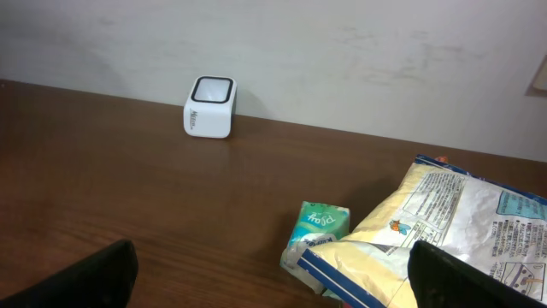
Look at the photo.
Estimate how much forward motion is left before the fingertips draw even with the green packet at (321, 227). Roughly 14.3 cm ahead of the tips.
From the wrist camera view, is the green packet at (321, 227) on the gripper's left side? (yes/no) no
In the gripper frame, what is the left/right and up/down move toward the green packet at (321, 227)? The gripper should go 4.8 cm to the right and 10.5 cm down.
